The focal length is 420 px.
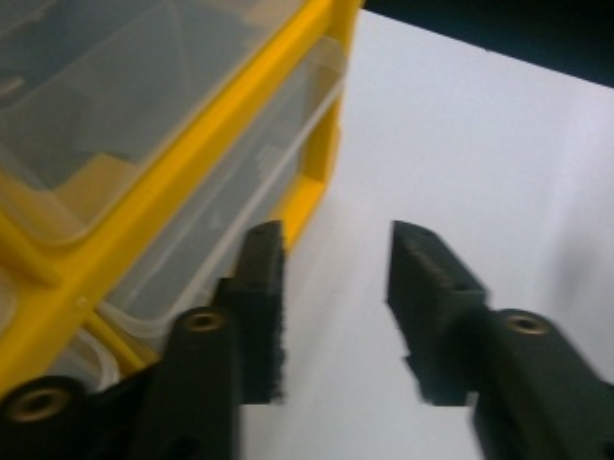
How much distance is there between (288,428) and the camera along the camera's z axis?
0.574 ft

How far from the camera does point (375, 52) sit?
0.315m

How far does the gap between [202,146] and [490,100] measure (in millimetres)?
261

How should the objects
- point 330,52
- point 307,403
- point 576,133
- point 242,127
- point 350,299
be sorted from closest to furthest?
point 242,127 < point 330,52 < point 307,403 < point 350,299 < point 576,133

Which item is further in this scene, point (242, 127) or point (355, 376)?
point (355, 376)

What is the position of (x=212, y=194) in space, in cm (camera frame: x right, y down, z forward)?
(-2.8, -1.1, 12.4)

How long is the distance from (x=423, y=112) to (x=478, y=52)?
89 mm

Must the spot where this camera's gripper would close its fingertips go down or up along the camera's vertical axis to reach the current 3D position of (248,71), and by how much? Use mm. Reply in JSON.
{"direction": "up", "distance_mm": 51}

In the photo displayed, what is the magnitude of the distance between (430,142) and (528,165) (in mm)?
63

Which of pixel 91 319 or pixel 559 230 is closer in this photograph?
pixel 91 319

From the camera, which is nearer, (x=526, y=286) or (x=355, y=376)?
(x=355, y=376)

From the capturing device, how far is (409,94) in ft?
0.961

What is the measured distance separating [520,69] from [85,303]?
342 millimetres

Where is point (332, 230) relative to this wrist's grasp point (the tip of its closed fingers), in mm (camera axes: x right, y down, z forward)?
(6, -7, 115)

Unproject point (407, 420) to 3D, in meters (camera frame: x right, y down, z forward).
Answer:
(0.044, 0.083, 0.180)

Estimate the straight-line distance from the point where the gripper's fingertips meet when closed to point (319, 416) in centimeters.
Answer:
9.7

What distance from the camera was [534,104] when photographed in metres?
0.297

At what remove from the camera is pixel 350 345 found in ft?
0.642

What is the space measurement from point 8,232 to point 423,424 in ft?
0.569

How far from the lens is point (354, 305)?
20.7 centimetres

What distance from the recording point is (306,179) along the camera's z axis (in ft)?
0.703

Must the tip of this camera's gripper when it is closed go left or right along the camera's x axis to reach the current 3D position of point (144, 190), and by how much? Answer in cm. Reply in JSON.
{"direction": "left", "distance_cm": 4.3}

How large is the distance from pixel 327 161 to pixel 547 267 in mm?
135

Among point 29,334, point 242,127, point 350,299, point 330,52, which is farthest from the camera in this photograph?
point 350,299

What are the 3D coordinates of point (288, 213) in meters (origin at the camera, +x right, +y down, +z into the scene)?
(-0.009, -0.008, 0.204)

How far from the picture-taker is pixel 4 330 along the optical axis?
70 mm

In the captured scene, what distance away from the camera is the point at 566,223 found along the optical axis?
24.4 cm
